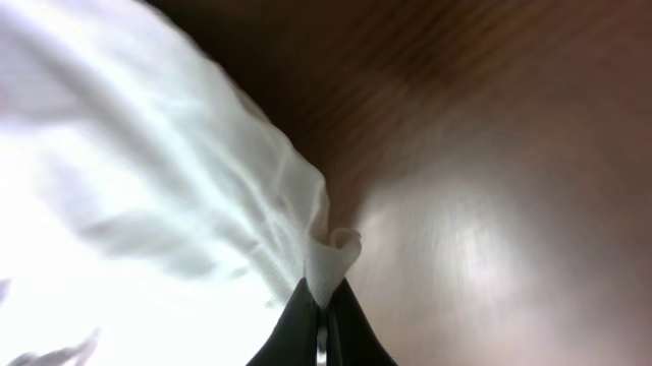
<question>The spot at column 584, row 20 and the spot at column 468, row 205: which is further from the camera?
A. the spot at column 584, row 20 B. the spot at column 468, row 205</question>
<answer>B.</answer>
<question>Distance from the spot at column 78, row 241 to the spot at column 106, row 104?
A. 5.0 inches B. 8.1 inches C. 1.9 inches D. 3.0 inches</question>
<answer>D.</answer>
<question>Now determine: the spot at column 650, row 235 or the spot at column 528, row 339, which is farther from the camera?
A. the spot at column 650, row 235 B. the spot at column 528, row 339</question>
<answer>B.</answer>
